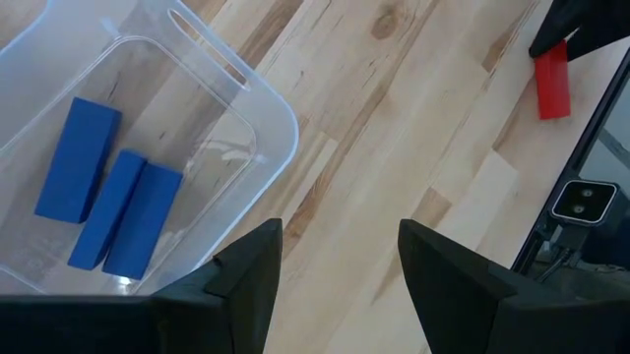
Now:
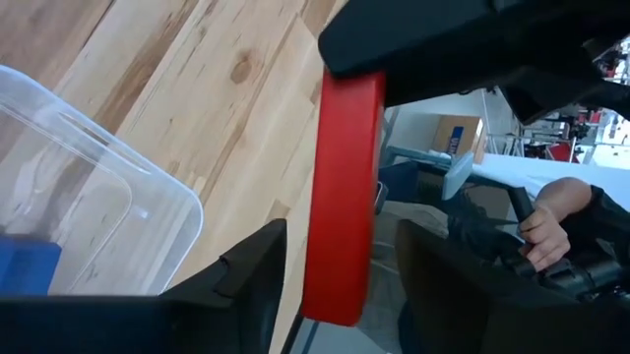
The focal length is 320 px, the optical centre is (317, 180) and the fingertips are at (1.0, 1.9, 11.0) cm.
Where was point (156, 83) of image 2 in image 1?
[289, 33]
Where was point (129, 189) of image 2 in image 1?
[254, 138]
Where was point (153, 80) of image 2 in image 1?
[286, 30]
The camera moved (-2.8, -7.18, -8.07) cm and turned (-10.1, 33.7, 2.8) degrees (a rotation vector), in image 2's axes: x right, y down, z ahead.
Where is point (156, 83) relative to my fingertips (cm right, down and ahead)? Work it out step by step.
In image 1: (289, 33)
Lens distortion: small
Without the rotation = (289, 33) rotated by (10.1, -33.7, -2.8) degrees = (25, -97)
Parallax in y = -97 - 83 = -180 px
Pixels from centre = -97 - 180 = -277 px
Depth = (focal length * move down - pixels from centre * move ahead) / parallax = (320 * (-7.18) - (-277) * (-8.07)) / (-180) = (-2297.6 - 2235.39) / (-180) = -4532.99 / (-180) = 25.2 cm
Right of the camera = (x - centre x) * depth / focal length = (156 - 317) * 25.2 / 320 = -12.7 cm
Down from the camera = (y - centre y) * depth / focal length = (83 - 180) * 25.2 / 320 = -7.6 cm
Offset = (right, down, depth) - fingertips = (-12.7, -7.6, 25.2) - (1.0, 1.9, 11.0) = (-13.7, -9.5, 14.2) cm
Is that point where the fingertips would close? no
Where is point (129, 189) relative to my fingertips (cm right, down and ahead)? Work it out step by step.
In image 1: (254, 138)
Lens distortion: small
Without the rotation = (254, 138) rotated by (10.1, -33.7, -2.8) degrees = (-18, 58)
Parallax in x = -18 - 129 = -147 px
Pixels from centre = -18 - 317 = -335 px
Depth = (focal length * move right - pixels from centre * move ahead) / parallax = (320 * (-2.8) - (-335) * (-8.07)) / (-147) = (-896 - 2703.45) / (-147) = -3599.45 / (-147) = 24.5 cm
Right of the camera = (x - centre x) * depth / focal length = (129 - 317) * 24.5 / 320 = -14.4 cm
Down from the camera = (y - centre y) * depth / focal length = (189 - 180) * 24.5 / 320 = 0.7 cm
Offset = (right, down, depth) - fingertips = (-14.4, 0.7, 24.5) - (1.0, 1.9, 11.0) = (-15.4, -1.2, 13.5) cm
Is that point where the fingertips would close? no
